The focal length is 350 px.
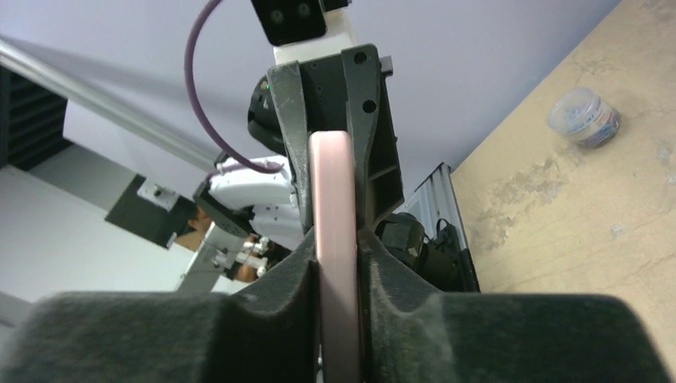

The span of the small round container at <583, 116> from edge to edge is 75 millimeters.
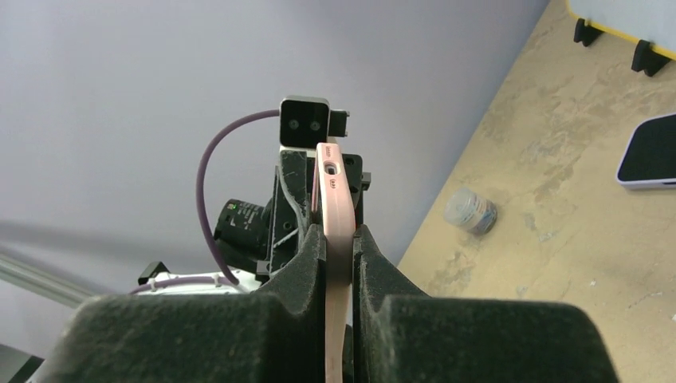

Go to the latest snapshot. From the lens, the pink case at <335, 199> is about 132 millimeters away.
